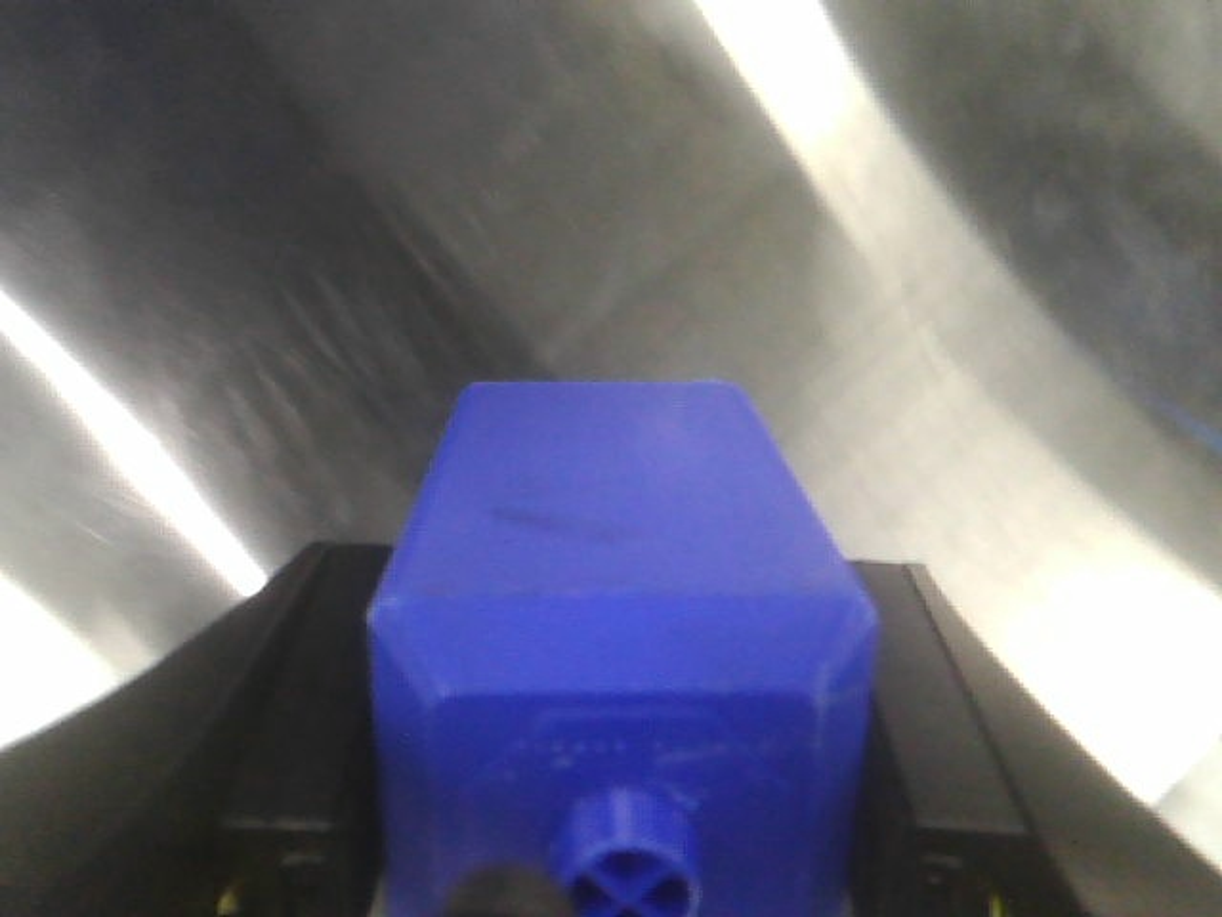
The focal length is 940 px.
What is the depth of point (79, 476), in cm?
23.2
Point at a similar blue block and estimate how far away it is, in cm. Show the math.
Pixel: (621, 621)
Edges: (373, 649), (871, 649)
Size in the image = 871 − 373 = 498 px
Real size ≈ 4.2 cm
Distance from the camera = focal length × real size / size in the image = 940 × 4.2 / 498 = 7.9 cm
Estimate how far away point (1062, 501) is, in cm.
25.2
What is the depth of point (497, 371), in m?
0.242
